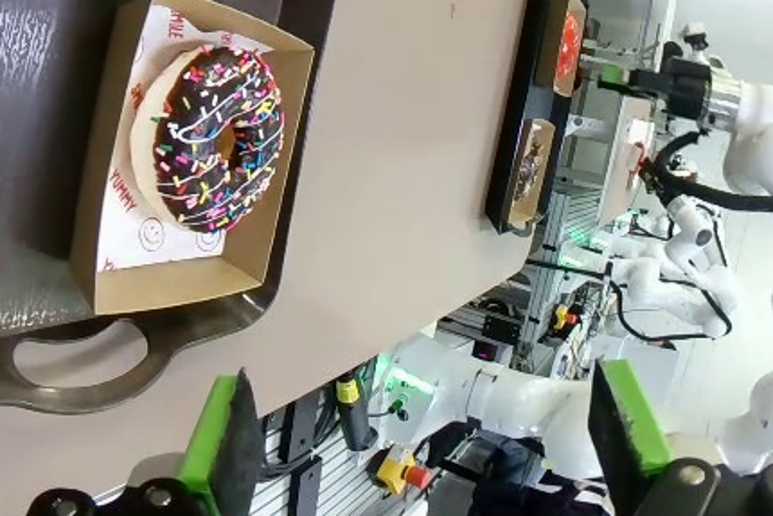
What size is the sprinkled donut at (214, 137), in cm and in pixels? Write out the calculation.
True size ~ 9.0 cm
Edges: (207, 45), (207, 231)
Size in the image = 231 - 45 = 186 px
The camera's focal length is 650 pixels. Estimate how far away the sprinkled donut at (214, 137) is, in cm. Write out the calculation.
Depth = focal length * true size / size in the image = 650 * 9.0 / 186 = 31.5 cm
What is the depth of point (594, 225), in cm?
283.1
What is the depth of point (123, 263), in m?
0.297
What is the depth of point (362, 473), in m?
1.081
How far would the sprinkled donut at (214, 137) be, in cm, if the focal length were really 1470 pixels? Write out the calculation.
Depth = focal length * true size / size in the image = 1470 * 9.0 / 186 = 71.1 cm
